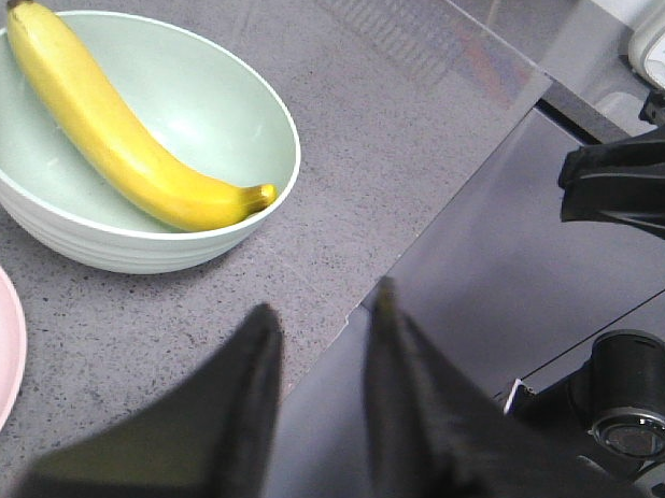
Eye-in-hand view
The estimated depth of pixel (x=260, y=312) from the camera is 12.2 cm.
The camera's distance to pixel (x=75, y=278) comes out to 34.5 cm.
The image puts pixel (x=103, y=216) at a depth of 37.1 cm.
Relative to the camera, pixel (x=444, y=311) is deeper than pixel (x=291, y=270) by 70.4 cm.
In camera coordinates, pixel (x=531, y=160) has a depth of 86.3 cm.
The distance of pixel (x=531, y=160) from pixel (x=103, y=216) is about 70.2 cm.
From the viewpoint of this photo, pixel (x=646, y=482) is 43.5 cm away.
